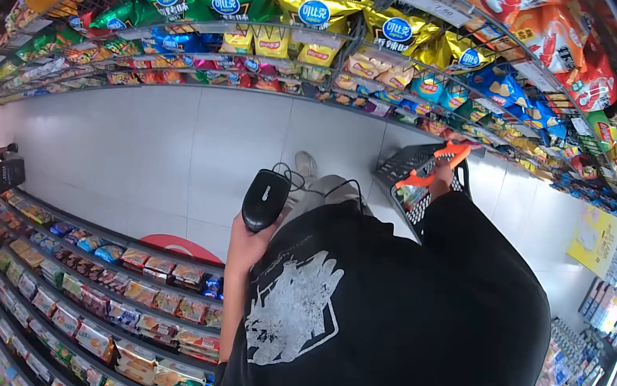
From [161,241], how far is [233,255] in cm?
145.4

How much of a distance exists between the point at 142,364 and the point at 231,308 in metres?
0.900

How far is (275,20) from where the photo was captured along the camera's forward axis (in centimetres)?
48.7

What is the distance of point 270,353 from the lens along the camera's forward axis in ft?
0.767

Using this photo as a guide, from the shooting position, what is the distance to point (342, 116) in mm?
1380

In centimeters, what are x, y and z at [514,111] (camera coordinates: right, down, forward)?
(55.0, -22.0, 43.9)

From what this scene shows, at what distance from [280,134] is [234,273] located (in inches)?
44.13

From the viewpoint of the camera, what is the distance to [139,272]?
1.226m

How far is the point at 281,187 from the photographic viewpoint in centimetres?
40.3

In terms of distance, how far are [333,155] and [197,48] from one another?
99.9 centimetres

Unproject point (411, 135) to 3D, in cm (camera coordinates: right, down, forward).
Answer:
(61.4, -34.4, 132.6)

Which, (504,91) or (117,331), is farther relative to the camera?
(117,331)

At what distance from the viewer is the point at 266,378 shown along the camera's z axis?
0.200m

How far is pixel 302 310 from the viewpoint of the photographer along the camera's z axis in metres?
0.277

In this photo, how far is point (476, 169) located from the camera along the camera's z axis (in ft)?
5.083

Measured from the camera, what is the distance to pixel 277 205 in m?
0.400

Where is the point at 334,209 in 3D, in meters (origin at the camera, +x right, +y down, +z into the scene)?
(0.057, 0.036, 0.525)

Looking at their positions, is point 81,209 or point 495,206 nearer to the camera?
point 81,209

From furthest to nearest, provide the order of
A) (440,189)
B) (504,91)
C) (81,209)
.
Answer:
(81,209)
(440,189)
(504,91)

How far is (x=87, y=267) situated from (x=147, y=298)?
516 mm

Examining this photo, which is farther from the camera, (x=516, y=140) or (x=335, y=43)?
(x=516, y=140)

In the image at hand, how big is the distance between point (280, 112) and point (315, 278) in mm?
1245

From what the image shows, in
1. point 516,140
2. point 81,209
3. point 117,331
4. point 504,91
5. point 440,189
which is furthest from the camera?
point 81,209
